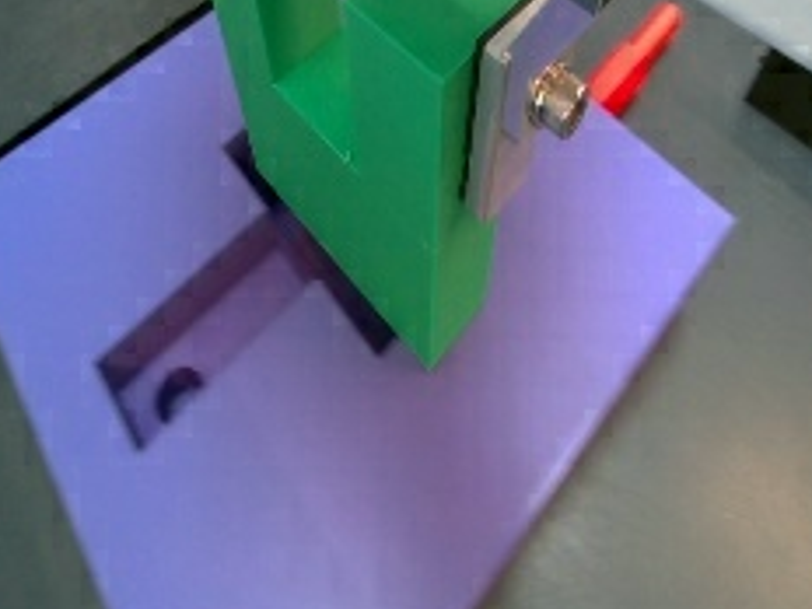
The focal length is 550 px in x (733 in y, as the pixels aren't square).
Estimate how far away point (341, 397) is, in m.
0.186
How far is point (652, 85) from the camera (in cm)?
32.2
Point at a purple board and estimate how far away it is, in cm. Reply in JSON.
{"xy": [330, 509], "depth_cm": 17.0}
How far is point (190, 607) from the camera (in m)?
0.159
